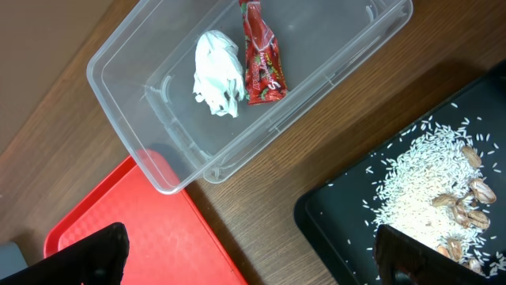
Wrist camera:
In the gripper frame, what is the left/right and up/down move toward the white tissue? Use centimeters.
left by 4.2 centimeters, then up by 1.9 centimeters
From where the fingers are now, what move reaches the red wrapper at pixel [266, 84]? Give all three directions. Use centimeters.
right by 1.7 centimeters, then up by 0.5 centimeters, then forward by 24.1 centimeters
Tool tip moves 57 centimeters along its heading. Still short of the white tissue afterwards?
no
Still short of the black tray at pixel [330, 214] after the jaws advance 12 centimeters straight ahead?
yes
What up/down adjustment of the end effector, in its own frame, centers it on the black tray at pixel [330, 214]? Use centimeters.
down by 13.4 centimeters
